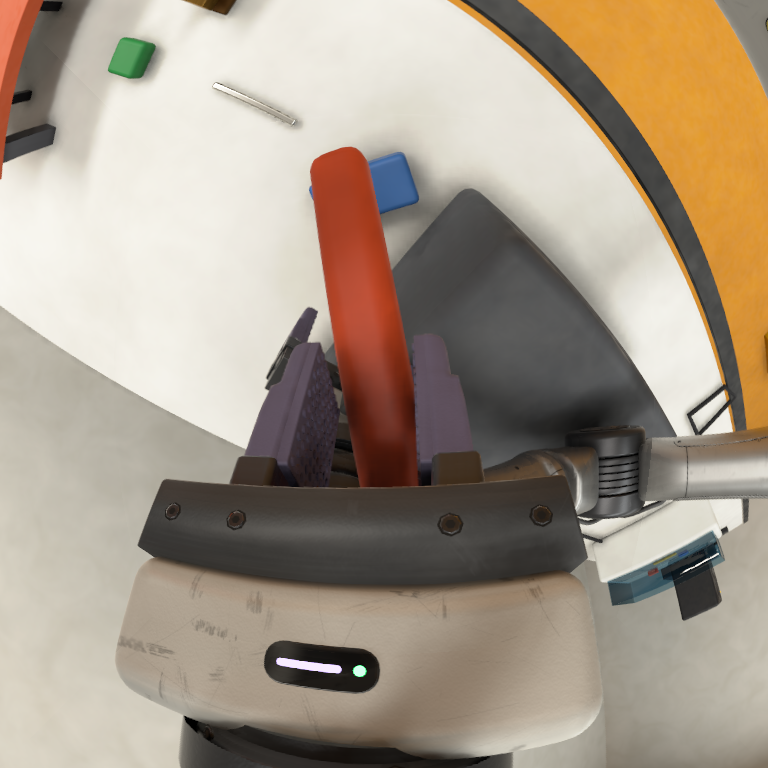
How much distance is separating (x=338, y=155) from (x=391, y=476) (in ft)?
0.491

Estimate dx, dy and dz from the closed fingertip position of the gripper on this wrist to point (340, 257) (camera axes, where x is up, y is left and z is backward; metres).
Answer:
(0.051, 0.014, -0.008)

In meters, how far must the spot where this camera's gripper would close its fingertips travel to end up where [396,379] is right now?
0.010

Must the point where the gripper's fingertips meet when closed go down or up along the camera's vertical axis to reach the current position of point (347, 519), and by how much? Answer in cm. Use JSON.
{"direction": "down", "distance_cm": 2.8}

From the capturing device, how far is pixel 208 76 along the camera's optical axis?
0.291 m

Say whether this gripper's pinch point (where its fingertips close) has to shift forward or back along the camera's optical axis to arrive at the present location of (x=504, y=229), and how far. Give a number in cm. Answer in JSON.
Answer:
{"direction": "forward", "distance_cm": 13.3}

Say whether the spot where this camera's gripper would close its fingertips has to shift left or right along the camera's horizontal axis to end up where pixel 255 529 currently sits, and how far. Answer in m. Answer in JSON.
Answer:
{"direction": "left", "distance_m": 0.021}

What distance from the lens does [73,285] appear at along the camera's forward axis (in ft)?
1.672

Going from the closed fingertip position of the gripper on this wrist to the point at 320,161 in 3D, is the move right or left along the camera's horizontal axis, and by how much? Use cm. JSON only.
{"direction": "left", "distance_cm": 2.7}

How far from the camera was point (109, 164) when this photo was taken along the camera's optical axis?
14.03 inches

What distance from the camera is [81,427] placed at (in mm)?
1411

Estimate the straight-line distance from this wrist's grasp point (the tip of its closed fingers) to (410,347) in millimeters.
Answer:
194

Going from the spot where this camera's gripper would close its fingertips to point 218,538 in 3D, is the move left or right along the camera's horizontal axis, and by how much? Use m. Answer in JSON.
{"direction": "left", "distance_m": 0.030}

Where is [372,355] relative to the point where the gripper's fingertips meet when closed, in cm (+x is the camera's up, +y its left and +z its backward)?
(0.9, 0.0, -0.4)

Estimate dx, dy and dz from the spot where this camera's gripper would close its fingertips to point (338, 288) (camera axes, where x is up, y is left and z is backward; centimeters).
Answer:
(3.8, 1.5, -0.8)

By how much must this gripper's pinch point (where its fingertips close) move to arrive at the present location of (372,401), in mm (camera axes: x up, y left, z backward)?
(-9, 0, -4)

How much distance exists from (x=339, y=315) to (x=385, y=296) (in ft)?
0.067

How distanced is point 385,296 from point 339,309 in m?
0.020

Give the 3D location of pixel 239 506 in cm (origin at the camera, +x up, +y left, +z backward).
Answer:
(-2.6, 3.1, -6.6)

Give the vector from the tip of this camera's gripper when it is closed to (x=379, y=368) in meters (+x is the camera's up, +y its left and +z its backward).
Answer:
(0.004, -0.003, -0.003)
